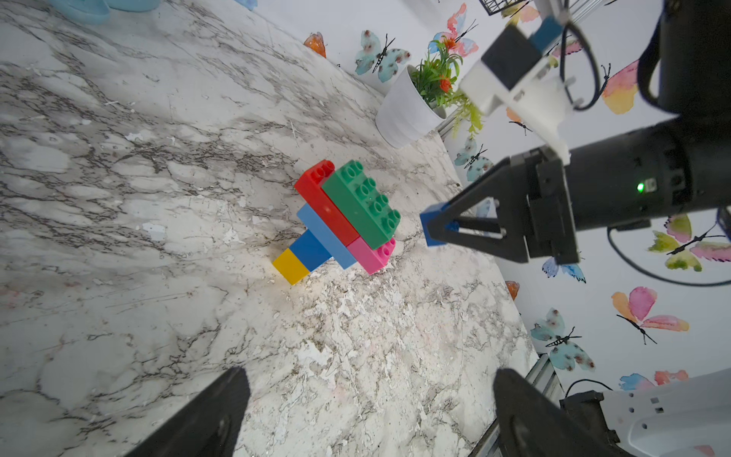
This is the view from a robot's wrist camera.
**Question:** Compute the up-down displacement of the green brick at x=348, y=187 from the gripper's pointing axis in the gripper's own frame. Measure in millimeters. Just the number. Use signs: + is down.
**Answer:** -30

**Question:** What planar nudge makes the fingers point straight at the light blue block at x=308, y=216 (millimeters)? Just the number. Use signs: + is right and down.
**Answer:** -50, -2

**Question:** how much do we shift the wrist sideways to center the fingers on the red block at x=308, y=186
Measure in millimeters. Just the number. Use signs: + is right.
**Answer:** -46

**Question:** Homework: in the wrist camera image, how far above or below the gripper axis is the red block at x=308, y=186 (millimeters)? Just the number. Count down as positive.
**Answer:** -28

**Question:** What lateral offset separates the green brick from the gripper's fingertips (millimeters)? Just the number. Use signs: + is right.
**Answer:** -14

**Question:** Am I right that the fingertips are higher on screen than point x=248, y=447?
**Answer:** yes

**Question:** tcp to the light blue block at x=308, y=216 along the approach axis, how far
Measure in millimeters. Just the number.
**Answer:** 135

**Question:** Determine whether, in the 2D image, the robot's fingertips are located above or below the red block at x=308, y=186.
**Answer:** below

